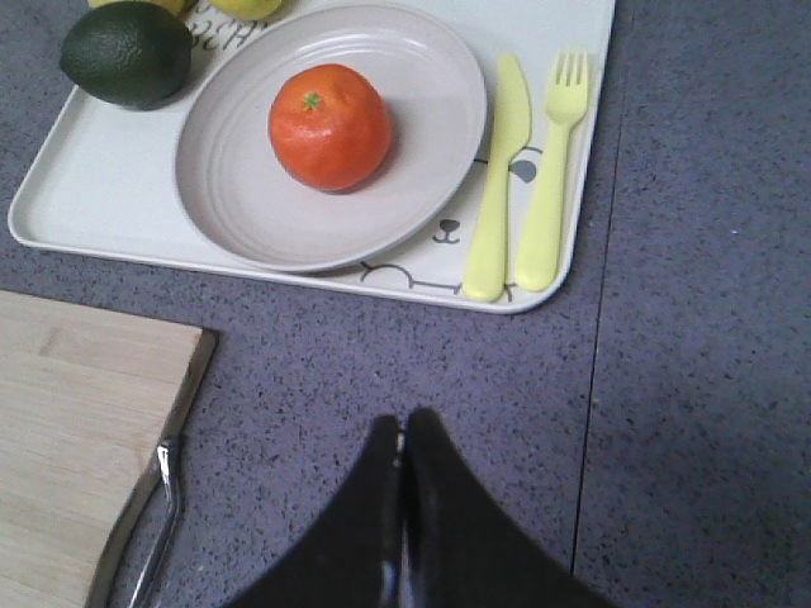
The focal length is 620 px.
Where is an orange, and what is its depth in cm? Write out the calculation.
Position in the image: (330, 128)
Opposite edges: (290, 80), (368, 176)
Apparent size = √((368 - 290)² + (176 - 80)²) = 124 px
Actual size ≈ 7.0 cm
Depth = focal length × actual size / apparent size = 620 × 7.0 / 124 = 35.0 cm
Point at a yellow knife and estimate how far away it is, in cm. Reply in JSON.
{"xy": [493, 190], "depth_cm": 36.3}
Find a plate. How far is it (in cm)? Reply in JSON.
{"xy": [418, 164], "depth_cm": 38.7}
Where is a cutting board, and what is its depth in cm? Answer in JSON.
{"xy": [63, 443], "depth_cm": 34.4}
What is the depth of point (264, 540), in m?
0.313
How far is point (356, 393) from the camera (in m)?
0.336
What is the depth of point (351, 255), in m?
0.341
